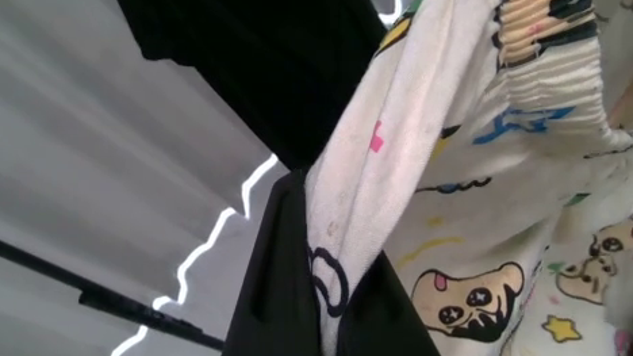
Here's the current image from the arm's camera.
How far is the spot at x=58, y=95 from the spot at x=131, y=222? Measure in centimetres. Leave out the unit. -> 50.8
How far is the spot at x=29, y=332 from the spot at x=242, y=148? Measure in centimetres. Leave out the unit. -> 99.5
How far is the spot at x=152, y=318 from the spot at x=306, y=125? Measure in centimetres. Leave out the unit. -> 50.0
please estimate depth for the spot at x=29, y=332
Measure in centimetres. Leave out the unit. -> 136.4
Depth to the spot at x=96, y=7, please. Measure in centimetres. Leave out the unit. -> 117.0
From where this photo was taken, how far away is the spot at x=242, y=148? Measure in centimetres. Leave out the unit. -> 171.5
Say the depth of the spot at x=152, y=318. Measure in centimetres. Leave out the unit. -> 79.0
